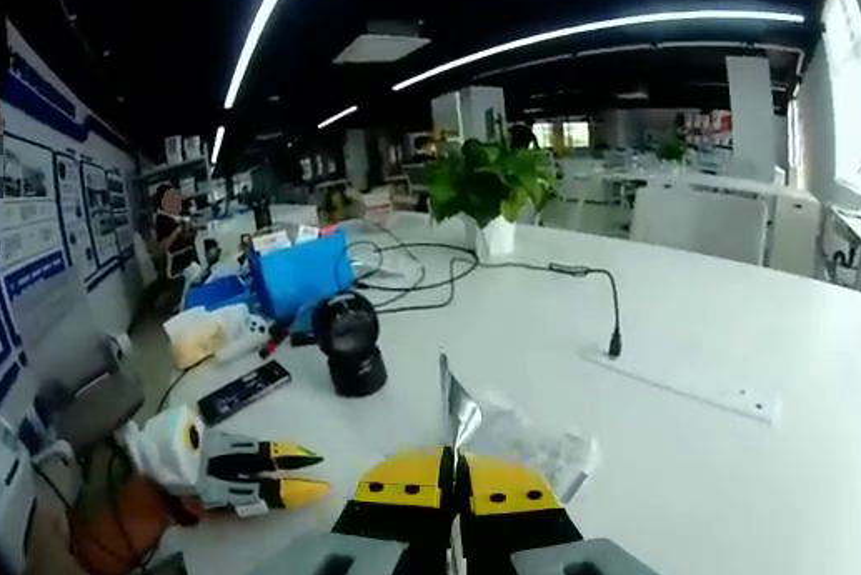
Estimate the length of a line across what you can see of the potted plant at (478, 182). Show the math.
Actual size: about 24.3 cm
Endpoints: (442, 157), (520, 212)
Apparent size = sqrt((520 - 442)^2 + (212 - 157)^2) = 95 px
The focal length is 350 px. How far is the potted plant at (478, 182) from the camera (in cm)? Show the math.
Distance = focal length * actual size / apparent size = 350 * 24.3 / 95 = 89.5 cm
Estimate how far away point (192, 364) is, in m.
0.518
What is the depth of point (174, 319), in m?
0.515
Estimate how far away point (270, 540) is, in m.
0.227
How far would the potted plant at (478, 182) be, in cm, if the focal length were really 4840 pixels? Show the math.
Distance = focal length * actual size / apparent size = 4840 * 24.3 / 95 = 1238.0 cm
